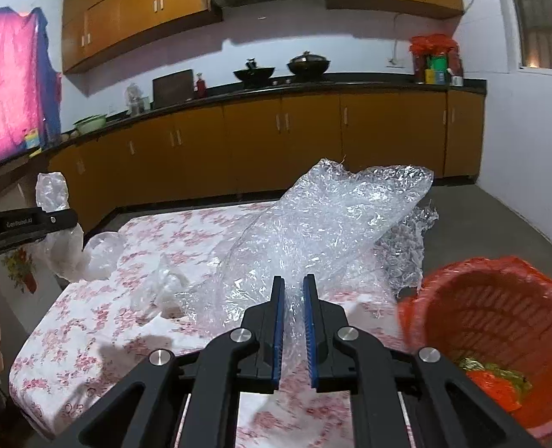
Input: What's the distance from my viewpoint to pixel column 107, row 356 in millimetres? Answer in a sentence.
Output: It's roughly 252 mm from the lens.
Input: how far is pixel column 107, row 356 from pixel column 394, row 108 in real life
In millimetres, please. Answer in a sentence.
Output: I'd say 1839 mm.
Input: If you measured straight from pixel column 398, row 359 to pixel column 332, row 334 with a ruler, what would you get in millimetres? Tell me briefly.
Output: Estimated: 24 mm.
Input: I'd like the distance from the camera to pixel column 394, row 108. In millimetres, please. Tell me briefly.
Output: Roughly 1489 mm from the viewpoint.
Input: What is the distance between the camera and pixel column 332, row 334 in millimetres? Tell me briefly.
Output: About 81 mm from the camera.
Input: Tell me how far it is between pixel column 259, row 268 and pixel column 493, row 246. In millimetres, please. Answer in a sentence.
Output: That's roughly 1432 mm.
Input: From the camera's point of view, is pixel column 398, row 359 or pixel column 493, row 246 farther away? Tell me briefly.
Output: pixel column 493, row 246
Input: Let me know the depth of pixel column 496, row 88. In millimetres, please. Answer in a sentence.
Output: Its depth is about 1168 mm.
